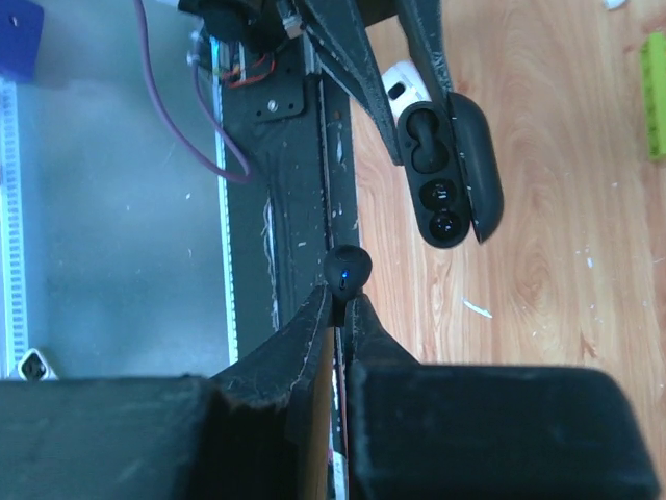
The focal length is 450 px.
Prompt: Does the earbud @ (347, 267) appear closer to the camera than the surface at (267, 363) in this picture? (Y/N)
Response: N

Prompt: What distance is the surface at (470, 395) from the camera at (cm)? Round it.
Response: roughly 3 centimetres

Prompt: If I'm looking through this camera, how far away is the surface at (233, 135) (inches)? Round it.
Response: roughly 20 inches

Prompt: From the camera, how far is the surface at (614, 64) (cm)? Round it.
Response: roughly 37 centimetres

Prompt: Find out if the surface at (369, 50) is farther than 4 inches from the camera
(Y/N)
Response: Y

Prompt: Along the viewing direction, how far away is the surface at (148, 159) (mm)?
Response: roughly 566 millimetres

